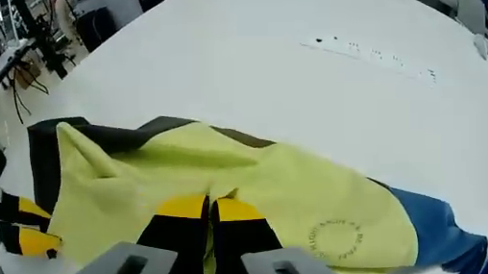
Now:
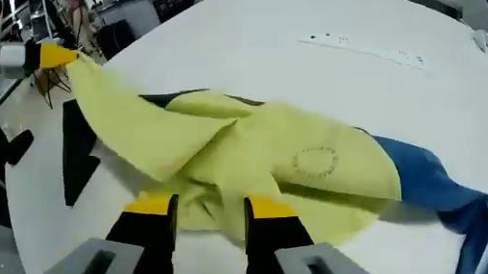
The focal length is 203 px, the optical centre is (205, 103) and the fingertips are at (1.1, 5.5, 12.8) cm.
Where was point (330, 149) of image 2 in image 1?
[354, 224]
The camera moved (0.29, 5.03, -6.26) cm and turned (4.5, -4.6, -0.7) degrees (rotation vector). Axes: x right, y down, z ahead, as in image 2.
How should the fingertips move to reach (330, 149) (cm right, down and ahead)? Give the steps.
In image 1: (354, 224)
Lens distortion: too large to triangulate
Estimated depth ~ 13.7 cm
Right of the camera ~ 10.0 cm
Down from the camera ~ 3.6 cm
Offset = (right, down, depth) - fingertips = (10.0, 3.6, 13.7) - (1.1, 5.5, 12.8) = (8.9, -1.9, 0.9) cm
Between the fingers? no
